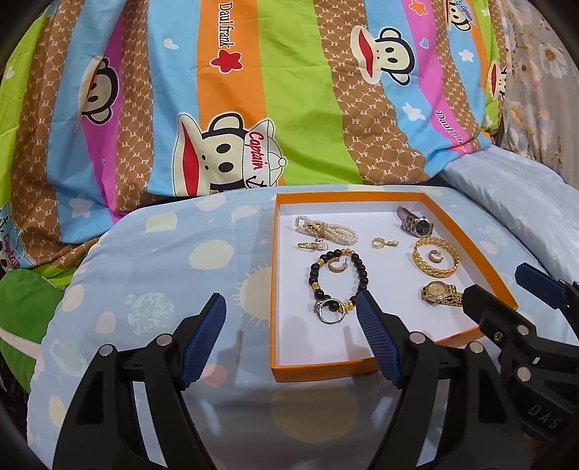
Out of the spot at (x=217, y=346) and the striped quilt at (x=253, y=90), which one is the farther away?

the striped quilt at (x=253, y=90)

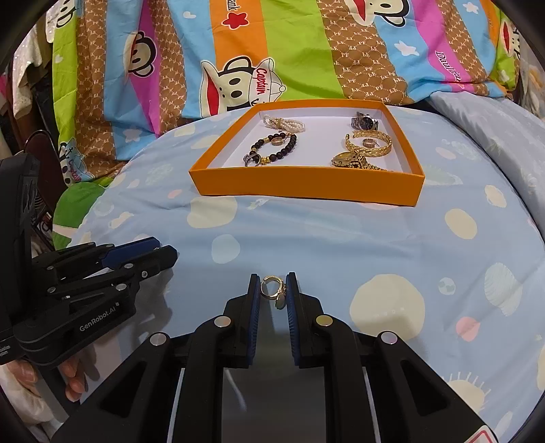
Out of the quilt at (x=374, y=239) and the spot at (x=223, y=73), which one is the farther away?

the spot at (x=223, y=73)

